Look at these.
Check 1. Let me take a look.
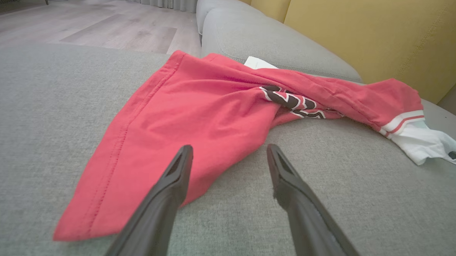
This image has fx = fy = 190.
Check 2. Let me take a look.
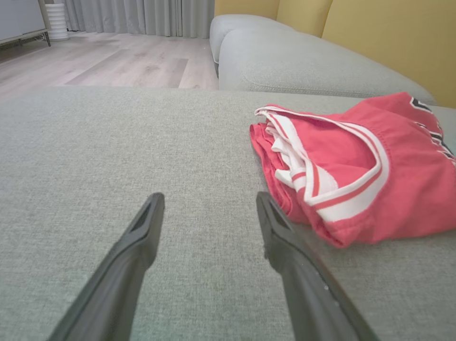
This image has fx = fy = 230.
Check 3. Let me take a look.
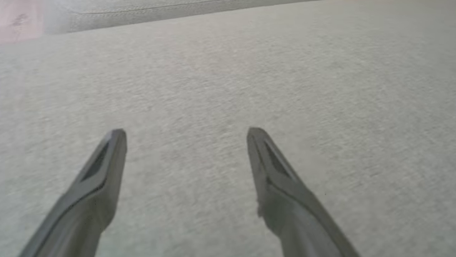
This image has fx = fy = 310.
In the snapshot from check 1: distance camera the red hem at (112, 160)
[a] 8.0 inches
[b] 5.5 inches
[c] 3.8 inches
[b] 5.5 inches
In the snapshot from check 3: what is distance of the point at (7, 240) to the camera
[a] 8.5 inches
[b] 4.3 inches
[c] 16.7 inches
[b] 4.3 inches
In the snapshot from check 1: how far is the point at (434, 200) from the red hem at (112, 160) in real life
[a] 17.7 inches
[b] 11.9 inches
[b] 11.9 inches
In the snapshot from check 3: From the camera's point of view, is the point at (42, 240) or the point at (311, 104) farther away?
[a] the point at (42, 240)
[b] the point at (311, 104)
[b] the point at (311, 104)
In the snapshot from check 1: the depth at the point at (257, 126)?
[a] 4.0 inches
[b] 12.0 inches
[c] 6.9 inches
[c] 6.9 inches
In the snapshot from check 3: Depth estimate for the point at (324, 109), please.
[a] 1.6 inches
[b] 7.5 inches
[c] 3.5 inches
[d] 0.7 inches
[b] 7.5 inches
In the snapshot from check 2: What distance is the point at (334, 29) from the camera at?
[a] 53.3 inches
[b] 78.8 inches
[a] 53.3 inches
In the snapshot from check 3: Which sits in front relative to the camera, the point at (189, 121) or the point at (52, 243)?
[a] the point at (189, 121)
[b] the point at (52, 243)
[b] the point at (52, 243)
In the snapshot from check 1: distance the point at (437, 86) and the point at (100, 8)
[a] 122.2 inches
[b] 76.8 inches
[a] 122.2 inches
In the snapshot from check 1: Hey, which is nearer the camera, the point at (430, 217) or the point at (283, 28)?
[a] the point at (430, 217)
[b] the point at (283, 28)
[a] the point at (430, 217)
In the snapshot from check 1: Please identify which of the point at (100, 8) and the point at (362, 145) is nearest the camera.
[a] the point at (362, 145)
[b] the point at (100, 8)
[a] the point at (362, 145)
